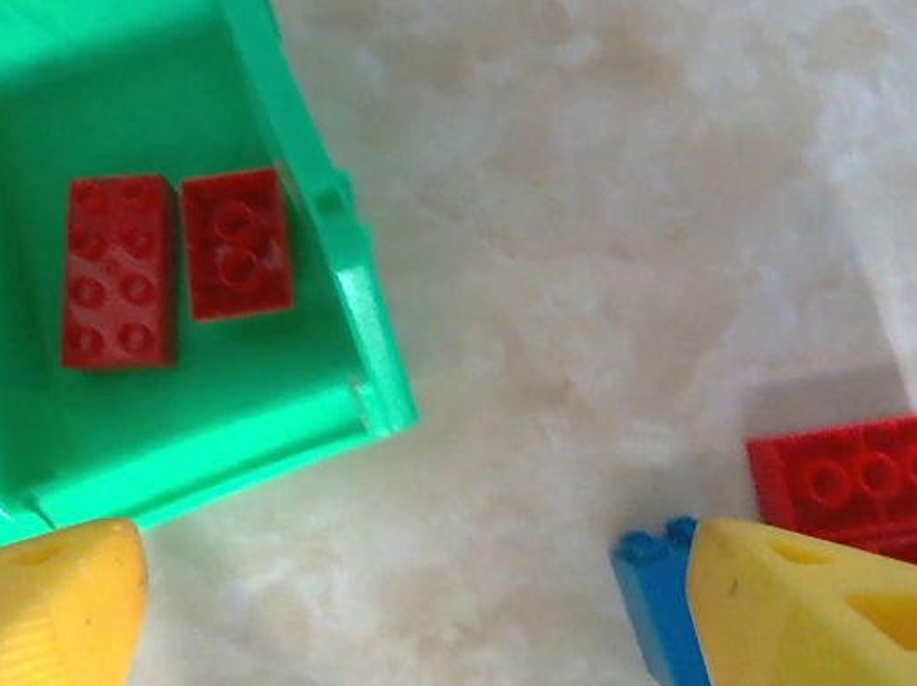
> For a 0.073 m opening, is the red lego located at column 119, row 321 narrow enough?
yes
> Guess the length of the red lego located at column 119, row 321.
roughly 0.06 m
